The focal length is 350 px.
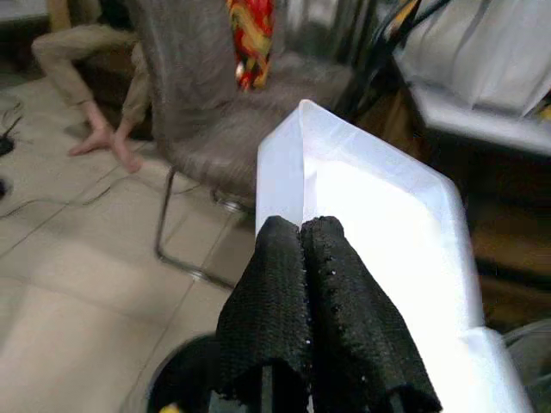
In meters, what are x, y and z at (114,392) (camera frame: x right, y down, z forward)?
(-0.367, 0.432, 0.790)

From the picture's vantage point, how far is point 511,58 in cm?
44.0

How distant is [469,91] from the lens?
0.465m

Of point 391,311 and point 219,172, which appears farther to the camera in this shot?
point 219,172

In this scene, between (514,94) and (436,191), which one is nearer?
(436,191)

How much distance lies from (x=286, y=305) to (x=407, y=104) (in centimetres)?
51.3

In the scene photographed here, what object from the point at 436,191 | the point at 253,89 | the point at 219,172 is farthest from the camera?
the point at 253,89

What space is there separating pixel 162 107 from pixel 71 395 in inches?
26.53

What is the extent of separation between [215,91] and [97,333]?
69.7 cm

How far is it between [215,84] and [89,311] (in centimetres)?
68.9

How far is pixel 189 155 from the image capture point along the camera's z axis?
822mm

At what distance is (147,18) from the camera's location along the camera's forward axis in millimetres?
698

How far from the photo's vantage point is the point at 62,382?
31.16 inches

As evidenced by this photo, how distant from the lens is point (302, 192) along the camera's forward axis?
4.36 inches

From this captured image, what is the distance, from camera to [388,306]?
6.3 centimetres

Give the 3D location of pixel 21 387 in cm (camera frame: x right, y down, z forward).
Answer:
(-56.4, 41.0, 77.6)

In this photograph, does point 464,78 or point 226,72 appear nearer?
point 464,78

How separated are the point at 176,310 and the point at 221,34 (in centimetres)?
76.0

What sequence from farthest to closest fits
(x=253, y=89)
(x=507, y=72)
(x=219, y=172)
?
1. (x=253, y=89)
2. (x=219, y=172)
3. (x=507, y=72)

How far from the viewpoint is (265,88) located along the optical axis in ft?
3.983

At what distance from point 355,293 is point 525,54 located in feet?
1.703

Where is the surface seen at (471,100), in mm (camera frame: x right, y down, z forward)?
(262, -137, 467)

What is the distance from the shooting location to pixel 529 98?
0.465 metres
